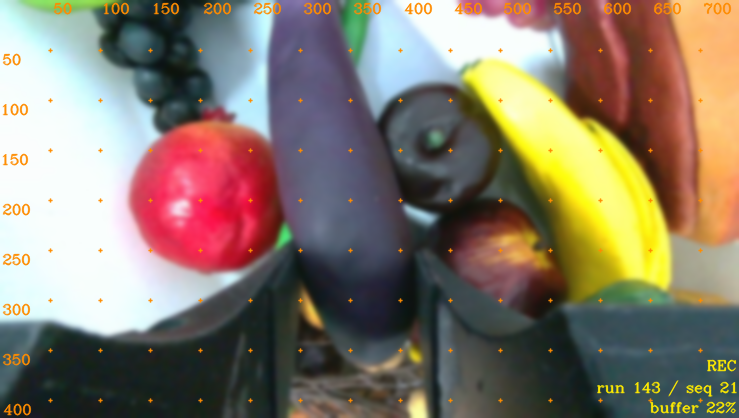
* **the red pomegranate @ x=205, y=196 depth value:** 15.8cm
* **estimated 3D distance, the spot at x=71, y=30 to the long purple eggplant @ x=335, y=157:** 20.0cm
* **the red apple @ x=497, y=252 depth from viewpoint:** 16.5cm
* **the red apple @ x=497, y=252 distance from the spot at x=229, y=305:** 11.6cm
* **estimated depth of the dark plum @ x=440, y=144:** 16.3cm
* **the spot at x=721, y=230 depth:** 16.7cm
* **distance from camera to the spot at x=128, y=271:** 24.8cm
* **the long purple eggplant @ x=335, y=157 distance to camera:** 12.9cm
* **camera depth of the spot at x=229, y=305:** 8.8cm
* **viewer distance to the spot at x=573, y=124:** 15.1cm
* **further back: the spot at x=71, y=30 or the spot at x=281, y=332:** the spot at x=71, y=30
